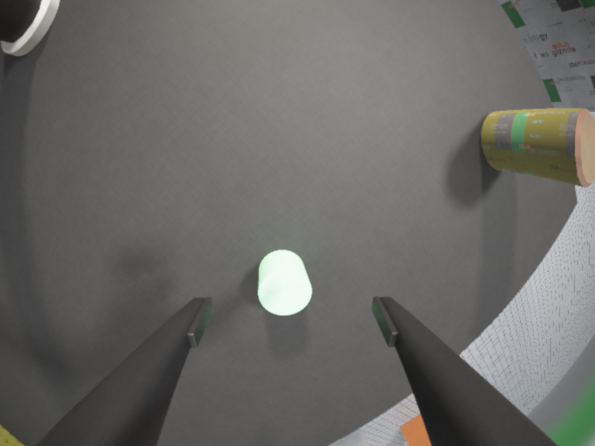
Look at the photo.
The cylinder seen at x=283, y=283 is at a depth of 19 cm.
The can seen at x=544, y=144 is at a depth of 14 cm.
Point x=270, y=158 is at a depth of 21 cm.
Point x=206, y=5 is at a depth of 16 cm.
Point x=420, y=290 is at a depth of 26 cm.
